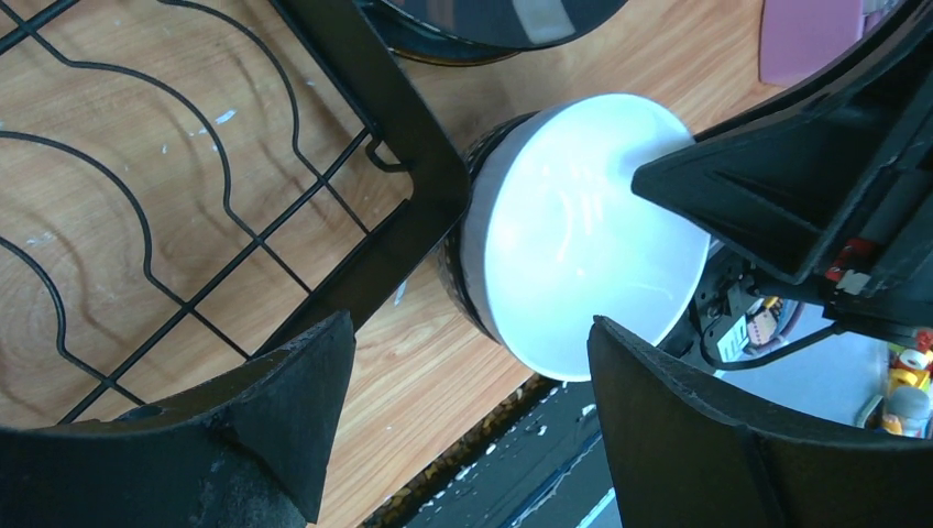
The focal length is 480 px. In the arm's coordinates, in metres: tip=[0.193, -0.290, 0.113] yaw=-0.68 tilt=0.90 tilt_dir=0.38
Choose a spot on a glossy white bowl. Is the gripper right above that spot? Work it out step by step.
Glossy white bowl: at (578, 253)
Going straight down, the gripper lands at: (360, 277)
Offset right in the image ≈ 0.069 m
Offset up in the image ≈ 0.016 m
Image right, in the arm's axes = (cos(yaw), sin(yaw)) = (cos(-0.68), sin(-0.68)) = (0.778, -0.629)
Image up, in the arm's axes = (-sin(yaw), cos(yaw)) = (0.629, 0.778)
Move = offset right · image right + offset up · image up = 0.069 · (0.778, -0.629) + 0.016 · (0.629, 0.778) = (0.064, -0.031) m
Goal = tip + move = (0.193, -0.290) + (0.064, -0.031) = (0.257, -0.321) m
Length of the move = √(0.064² + (-0.031)²) = 0.071 m
Lined up (within 0.02 m)? 0.071 ≥ 0.02, so no
